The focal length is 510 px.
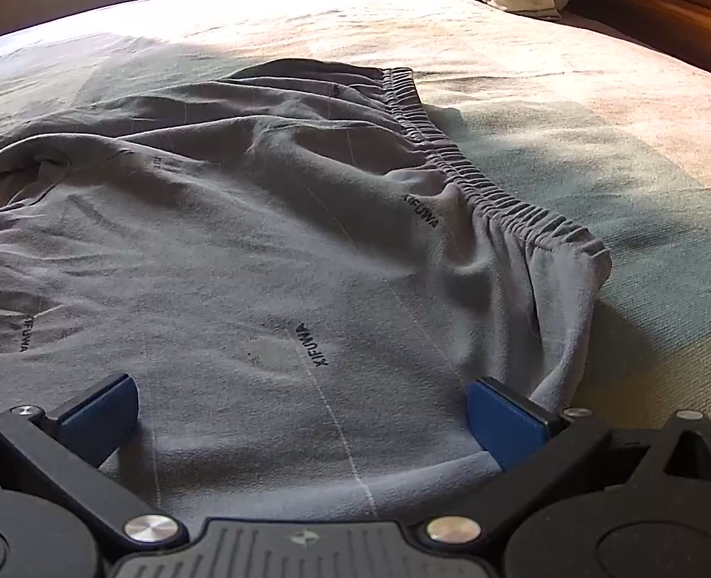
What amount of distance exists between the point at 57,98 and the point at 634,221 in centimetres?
51.5

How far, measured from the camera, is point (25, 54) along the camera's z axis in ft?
2.208

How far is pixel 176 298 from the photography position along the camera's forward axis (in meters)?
0.188

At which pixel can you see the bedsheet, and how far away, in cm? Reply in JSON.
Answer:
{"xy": [666, 148], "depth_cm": 28.4}

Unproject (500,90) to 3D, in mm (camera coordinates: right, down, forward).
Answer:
(119, -156, 377)

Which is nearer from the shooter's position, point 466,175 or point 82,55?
point 466,175

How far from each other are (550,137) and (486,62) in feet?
0.636

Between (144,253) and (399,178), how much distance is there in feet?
0.386

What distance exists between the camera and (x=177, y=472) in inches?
5.15

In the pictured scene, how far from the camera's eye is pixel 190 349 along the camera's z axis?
0.550ft

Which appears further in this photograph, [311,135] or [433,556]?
[311,135]

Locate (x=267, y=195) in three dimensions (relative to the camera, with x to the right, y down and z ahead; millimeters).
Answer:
(-43, -46, 245)

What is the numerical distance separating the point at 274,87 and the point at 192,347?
22.8 cm

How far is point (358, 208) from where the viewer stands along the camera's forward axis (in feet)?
0.704

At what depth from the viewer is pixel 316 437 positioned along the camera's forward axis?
0.143 metres

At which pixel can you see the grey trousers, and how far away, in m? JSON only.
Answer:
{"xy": [212, 230], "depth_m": 0.220}

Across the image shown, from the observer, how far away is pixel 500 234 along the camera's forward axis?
0.197 meters

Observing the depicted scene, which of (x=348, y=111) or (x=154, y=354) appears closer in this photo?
(x=154, y=354)

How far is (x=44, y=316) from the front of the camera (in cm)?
17.9
